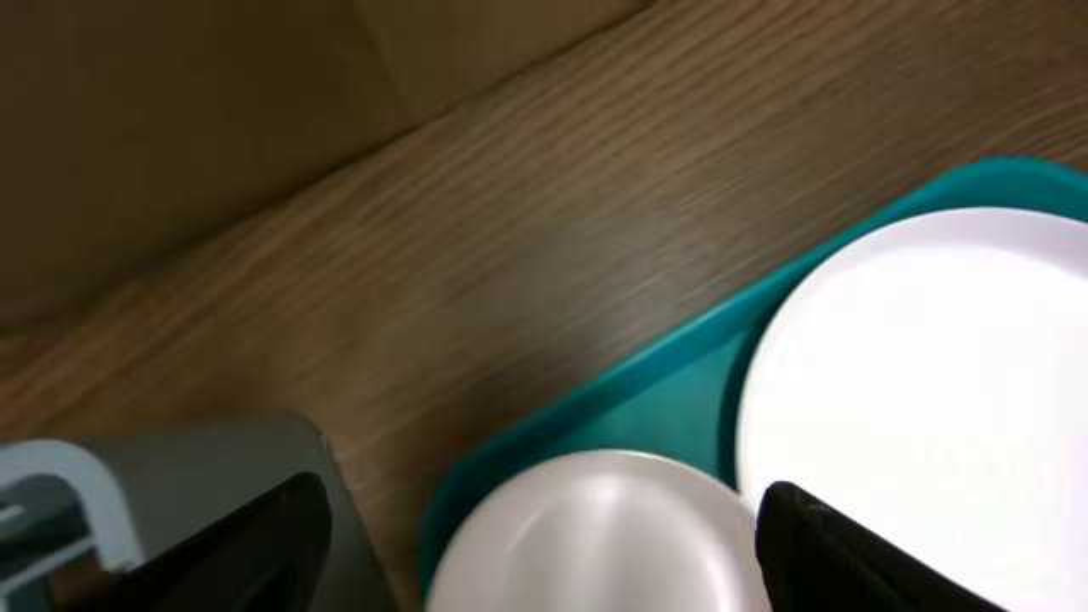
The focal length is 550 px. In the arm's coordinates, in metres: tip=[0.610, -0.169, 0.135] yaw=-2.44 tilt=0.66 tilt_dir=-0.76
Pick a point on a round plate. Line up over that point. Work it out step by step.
Round plate: at (614, 532)
Where the gripper would land: (565, 466)
Offset right in the picture ≈ 0.016 m
Offset up in the picture ≈ -0.020 m
Picture right, in the arm's axes = (cos(yaw), sin(yaw)) = (cos(-2.44), sin(-2.44)) = (-0.764, -0.645)
Picture up, in the arm's axes = (-sin(yaw), cos(yaw)) = (0.645, -0.764)
Move = offset right × picture right + offset up × picture up = 0.016 × (-0.764, -0.645) + (-0.020) × (0.645, -0.764) = (-0.025, 0.005) m
Target = tip + move = (0.610, -0.169) + (-0.025, 0.005) = (0.585, -0.164) m
Distance to move = √((-0.025)² + 0.005²) = 0.025 m
Lined up already (within 0.02 m)? 0.025 ≥ 0.02, so no
